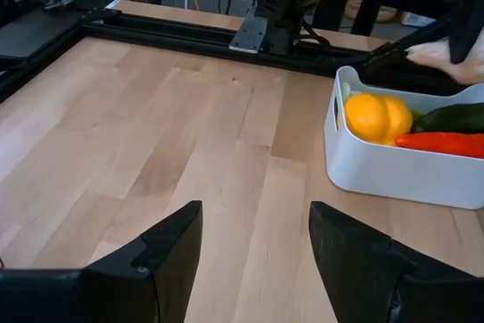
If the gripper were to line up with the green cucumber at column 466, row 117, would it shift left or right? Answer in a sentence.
The side of the gripper that the green cucumber at column 466, row 117 is on is the right.

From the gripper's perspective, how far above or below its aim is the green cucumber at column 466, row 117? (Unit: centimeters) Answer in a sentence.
Aligning the fingers with the green cucumber at column 466, row 117, as seen in the wrist camera, takes a vertical move of 0.2 cm up.

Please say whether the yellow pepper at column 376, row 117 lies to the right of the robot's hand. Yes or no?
Yes.

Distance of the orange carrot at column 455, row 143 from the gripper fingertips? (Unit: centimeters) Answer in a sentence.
The Euclidean distance from the gripper fingertips to the orange carrot at column 455, row 143 is 25.9 cm.

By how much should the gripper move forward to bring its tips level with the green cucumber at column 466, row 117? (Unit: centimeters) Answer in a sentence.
To be level with the green cucumber at column 466, row 117, the gripper must still advance 18.9 cm.

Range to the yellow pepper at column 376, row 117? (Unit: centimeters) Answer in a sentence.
From where the picture was taken, the yellow pepper at column 376, row 117 is about 28.0 cm away.

